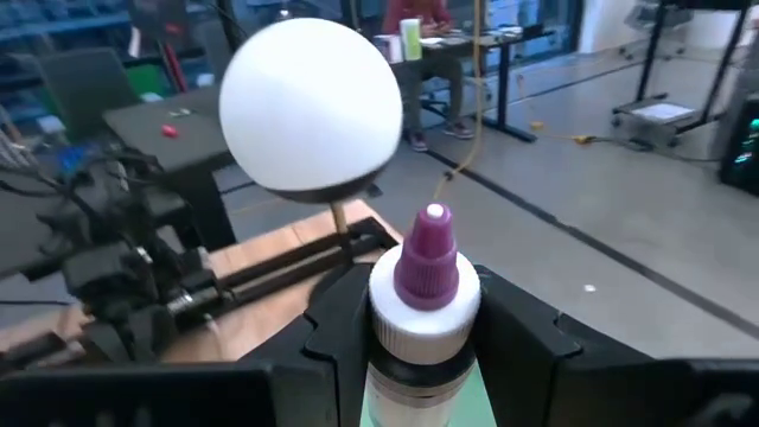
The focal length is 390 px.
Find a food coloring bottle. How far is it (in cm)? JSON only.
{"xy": [426, 279], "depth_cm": 8.1}
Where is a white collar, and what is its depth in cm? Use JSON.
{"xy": [426, 311], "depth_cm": 8.6}
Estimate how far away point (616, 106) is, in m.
3.472
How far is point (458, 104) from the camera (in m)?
3.240
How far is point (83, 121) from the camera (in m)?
2.479
